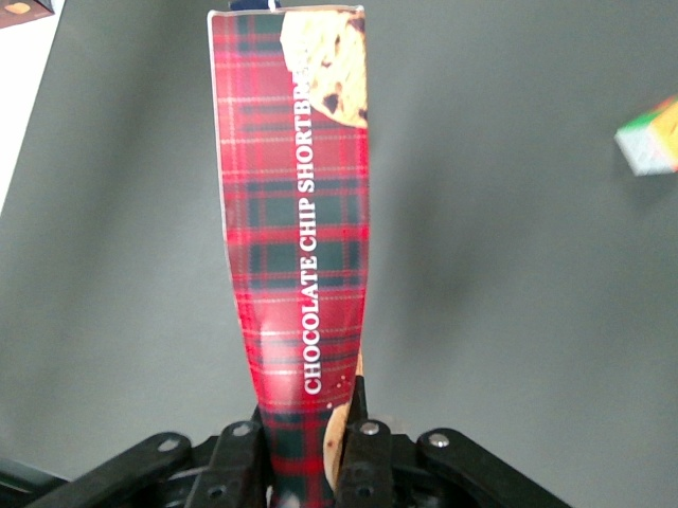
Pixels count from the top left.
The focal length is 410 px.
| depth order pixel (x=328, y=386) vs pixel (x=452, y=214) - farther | pixel (x=452, y=214) |
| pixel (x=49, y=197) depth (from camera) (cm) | 49.3 |
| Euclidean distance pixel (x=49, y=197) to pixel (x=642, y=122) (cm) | 69.2 |
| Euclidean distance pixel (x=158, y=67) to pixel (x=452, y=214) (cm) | 38.1 |
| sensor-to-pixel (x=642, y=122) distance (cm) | 45.1 |
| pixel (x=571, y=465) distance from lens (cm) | 51.2 |
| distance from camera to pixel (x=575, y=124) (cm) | 46.3 |
